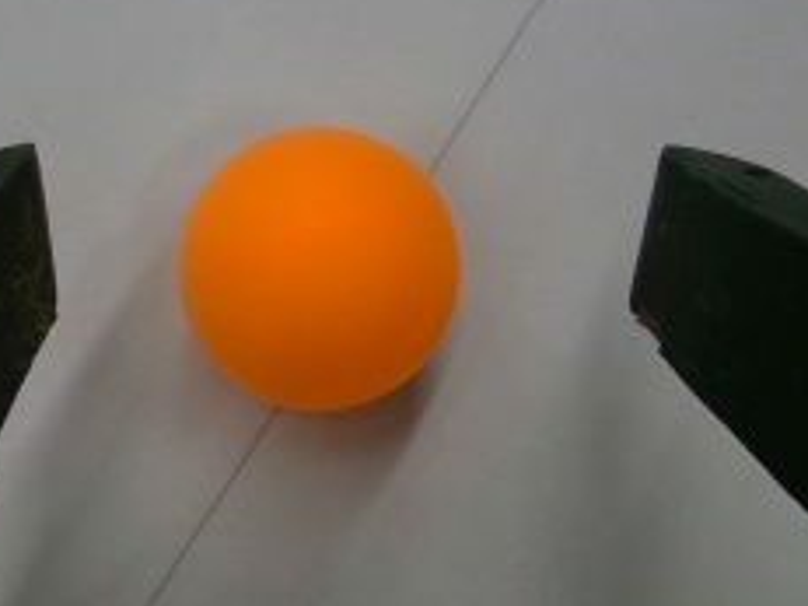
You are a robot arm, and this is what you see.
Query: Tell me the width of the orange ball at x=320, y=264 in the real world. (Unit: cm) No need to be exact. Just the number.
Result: 4
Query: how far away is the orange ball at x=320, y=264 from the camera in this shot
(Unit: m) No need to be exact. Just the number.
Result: 0.09
